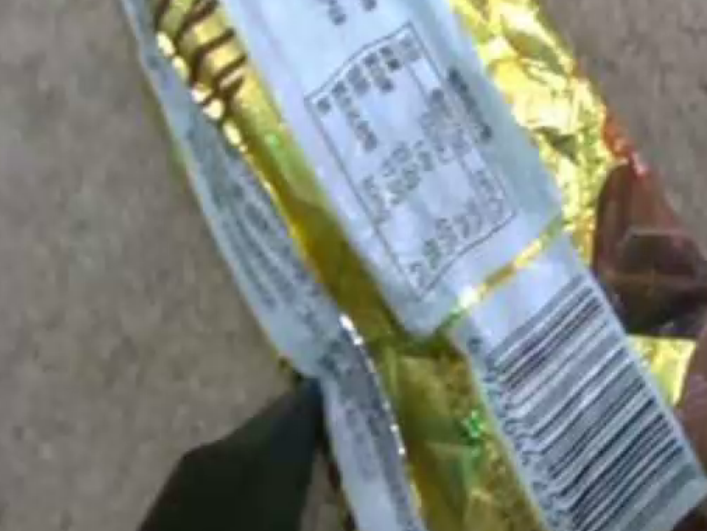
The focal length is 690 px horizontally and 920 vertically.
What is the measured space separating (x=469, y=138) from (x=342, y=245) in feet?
0.09

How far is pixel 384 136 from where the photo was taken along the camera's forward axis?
0.12 m

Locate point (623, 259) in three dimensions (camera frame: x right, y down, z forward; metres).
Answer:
(0.046, -0.001, 0.111)

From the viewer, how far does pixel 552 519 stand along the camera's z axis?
0.348 feet

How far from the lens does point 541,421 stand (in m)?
0.11

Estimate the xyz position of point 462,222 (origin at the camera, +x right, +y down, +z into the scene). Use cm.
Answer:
(1.9, -0.6, 11.8)

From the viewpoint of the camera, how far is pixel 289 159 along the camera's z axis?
12.6 cm

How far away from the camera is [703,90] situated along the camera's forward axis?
5.27 inches

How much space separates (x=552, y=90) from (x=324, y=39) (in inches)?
1.62

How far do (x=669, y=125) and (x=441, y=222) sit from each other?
2.09 inches

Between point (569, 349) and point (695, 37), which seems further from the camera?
point (695, 37)

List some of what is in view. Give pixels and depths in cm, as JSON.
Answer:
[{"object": "wrapper", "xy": [472, 394], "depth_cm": 11.3}]

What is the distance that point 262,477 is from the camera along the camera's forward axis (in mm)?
109

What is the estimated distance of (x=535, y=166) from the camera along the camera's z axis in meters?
0.12

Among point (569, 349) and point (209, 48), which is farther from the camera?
point (209, 48)

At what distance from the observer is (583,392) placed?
0.350 ft

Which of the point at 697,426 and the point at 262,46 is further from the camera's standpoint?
the point at 262,46
